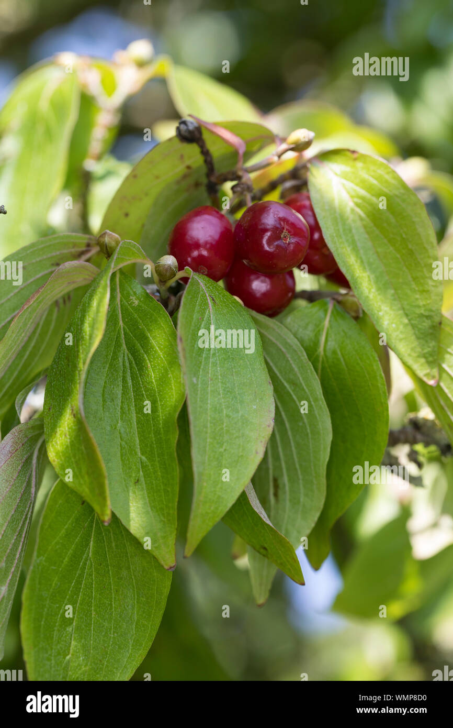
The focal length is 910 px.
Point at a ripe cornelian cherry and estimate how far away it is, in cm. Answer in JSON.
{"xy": [317, 240], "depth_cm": 20.4}
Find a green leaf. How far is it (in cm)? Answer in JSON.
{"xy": [138, 412], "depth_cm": 16.6}
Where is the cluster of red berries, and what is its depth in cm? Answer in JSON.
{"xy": [256, 250], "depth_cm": 18.3}
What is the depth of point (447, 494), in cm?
27.4
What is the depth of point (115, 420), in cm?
16.5
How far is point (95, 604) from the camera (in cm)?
17.3
